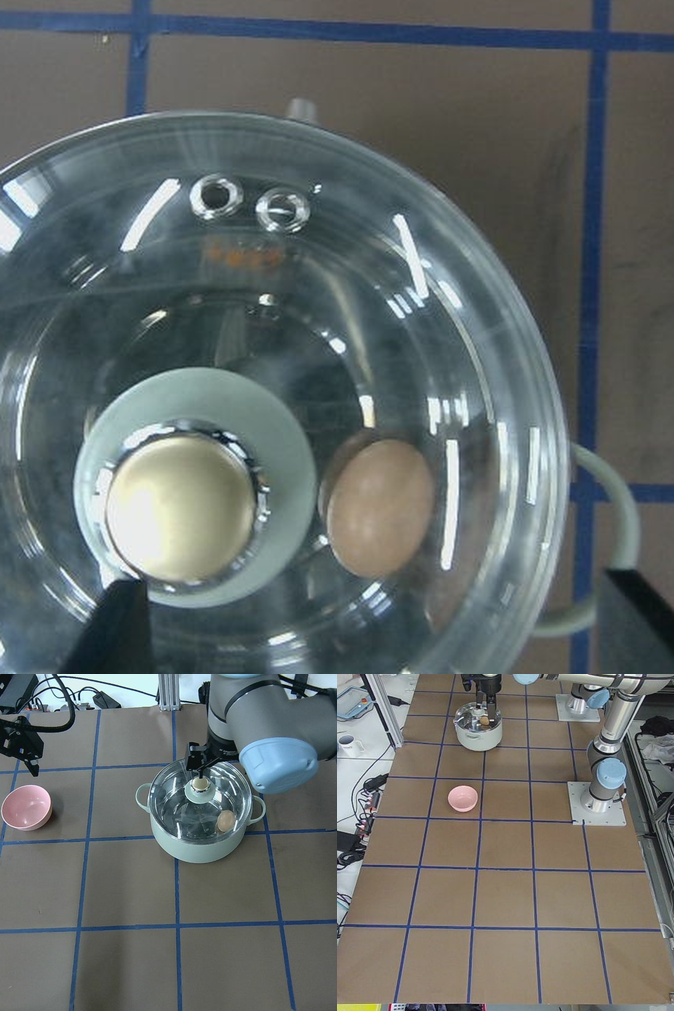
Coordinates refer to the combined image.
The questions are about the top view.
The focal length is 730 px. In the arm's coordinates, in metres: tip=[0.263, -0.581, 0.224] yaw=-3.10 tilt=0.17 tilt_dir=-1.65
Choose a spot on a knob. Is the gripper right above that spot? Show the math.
Knob: at (182, 508)
Going straight down, the gripper lands at: (337, 493)
Offset right in the picture: about -0.044 m
Offset up in the picture: about 0.014 m (measured parallel to the ground, though from here the point appears below the landing spot)
Picture right, in the arm's axes = (cos(yaw), sin(yaw)) = (cos(-3.10), sin(-3.10)) = (-0.999, -0.042)
Picture up, in the arm's axes = (-sin(yaw), cos(yaw)) = (0.042, -0.999)
Move = offset right * picture right + offset up * picture up = -0.044 * (-0.999, -0.042) + 0.014 * (0.042, -0.999) = (0.045, -0.012) m
Goal = tip + move = (0.263, -0.581) + (0.045, -0.012) = (0.308, -0.593) m
Distance to move = sqrt(0.045^2 + (-0.012)^2) = 0.047 m
Lined up (within 0.02 m)? 0.047 >= 0.02, so no
